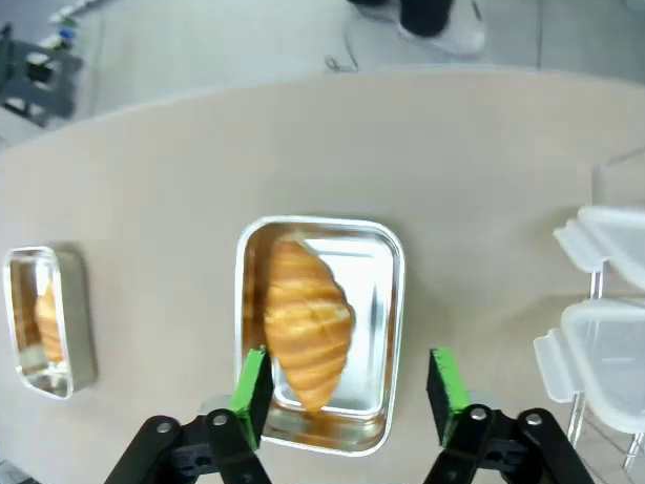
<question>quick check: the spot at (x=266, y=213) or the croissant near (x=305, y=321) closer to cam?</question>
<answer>The croissant near (x=305, y=321).</answer>
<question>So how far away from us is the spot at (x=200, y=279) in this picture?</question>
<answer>Roughly 36.3 cm.</answer>
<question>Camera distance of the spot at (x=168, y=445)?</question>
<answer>Roughly 9.5 cm.</answer>
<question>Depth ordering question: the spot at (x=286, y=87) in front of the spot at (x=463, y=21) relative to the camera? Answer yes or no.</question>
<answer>Yes.</answer>
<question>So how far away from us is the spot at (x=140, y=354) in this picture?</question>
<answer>Roughly 38.5 cm.</answer>
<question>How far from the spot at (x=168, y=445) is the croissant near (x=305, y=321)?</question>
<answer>Roughly 20.4 cm.</answer>
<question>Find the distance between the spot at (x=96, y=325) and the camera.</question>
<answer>Roughly 40.1 cm.</answer>
